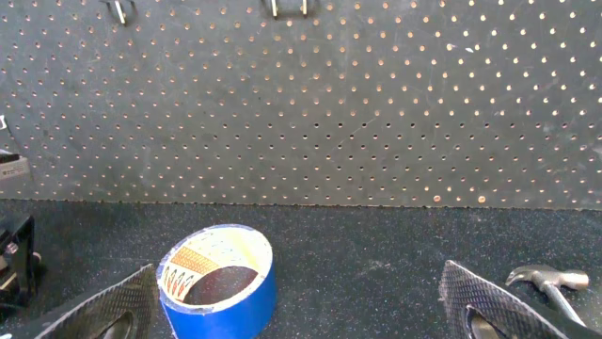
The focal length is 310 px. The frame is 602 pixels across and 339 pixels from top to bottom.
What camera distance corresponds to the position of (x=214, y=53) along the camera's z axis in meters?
0.316

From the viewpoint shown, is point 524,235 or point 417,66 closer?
point 417,66

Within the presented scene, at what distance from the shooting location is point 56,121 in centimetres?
36.6

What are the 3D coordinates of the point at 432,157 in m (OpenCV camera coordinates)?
(0.150, -0.017, 0.346)

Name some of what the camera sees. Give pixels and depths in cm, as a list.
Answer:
- blue tape roll (218, 281): 28.9 cm
- hammer (551, 282): 26.0 cm
- pegboard (328, 112): 33.3 cm

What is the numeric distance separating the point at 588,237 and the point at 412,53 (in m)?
0.267

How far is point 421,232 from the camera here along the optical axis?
33.7cm

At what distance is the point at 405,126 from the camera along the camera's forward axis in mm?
333

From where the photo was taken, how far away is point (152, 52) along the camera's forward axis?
322mm

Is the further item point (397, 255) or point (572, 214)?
point (572, 214)

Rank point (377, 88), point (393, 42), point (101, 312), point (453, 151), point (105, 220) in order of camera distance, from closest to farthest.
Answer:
point (101, 312)
point (393, 42)
point (377, 88)
point (453, 151)
point (105, 220)

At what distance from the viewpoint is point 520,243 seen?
0.318m

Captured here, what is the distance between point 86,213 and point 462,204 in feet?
1.537

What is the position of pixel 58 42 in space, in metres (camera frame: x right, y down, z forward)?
(-0.256, -0.138, 0.326)

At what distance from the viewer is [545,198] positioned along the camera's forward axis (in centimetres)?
35.6

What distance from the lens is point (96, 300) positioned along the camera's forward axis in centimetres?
7.1

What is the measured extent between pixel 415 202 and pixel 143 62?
347 mm

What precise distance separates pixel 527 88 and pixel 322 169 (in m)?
0.224
